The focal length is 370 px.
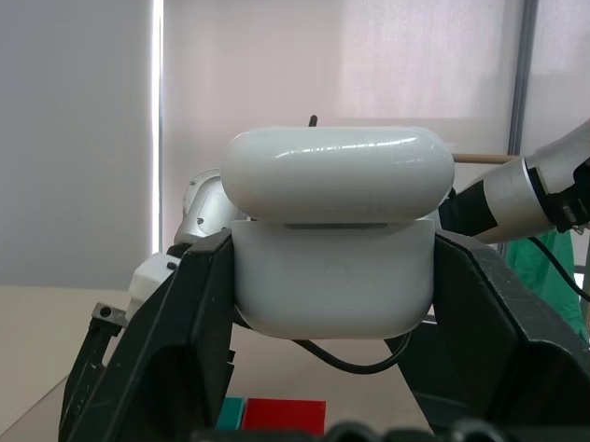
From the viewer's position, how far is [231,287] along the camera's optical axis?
9.0 cm

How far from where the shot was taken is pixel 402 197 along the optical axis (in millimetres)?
77

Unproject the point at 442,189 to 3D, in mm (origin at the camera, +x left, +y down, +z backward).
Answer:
(-31, -7, -77)

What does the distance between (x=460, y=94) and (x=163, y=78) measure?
82.0 cm

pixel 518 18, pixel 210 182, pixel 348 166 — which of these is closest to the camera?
pixel 348 166

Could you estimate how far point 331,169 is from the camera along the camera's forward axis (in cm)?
7.6

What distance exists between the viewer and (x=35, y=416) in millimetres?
343

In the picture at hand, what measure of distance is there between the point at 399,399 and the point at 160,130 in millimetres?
929

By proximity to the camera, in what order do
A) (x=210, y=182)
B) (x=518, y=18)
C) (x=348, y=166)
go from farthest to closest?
1. (x=518, y=18)
2. (x=210, y=182)
3. (x=348, y=166)

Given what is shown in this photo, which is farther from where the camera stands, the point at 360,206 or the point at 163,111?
the point at 163,111

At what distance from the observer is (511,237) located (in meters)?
0.304

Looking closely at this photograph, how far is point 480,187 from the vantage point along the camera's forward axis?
0.311 m

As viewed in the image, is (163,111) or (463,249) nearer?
(463,249)

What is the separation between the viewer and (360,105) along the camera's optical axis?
100.6 cm

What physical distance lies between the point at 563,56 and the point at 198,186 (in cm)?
107.8

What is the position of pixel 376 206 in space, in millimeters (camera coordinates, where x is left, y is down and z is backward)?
(-18, -3, -79)

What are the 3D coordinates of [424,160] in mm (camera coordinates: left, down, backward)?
(-27, -13, -76)

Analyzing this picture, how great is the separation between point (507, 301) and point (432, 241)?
0.095 ft

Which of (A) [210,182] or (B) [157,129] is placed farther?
(B) [157,129]

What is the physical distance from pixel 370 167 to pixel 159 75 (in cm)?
107.3

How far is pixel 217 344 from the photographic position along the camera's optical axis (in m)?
0.074

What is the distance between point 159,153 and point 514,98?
0.981 meters

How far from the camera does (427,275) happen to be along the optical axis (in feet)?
0.293
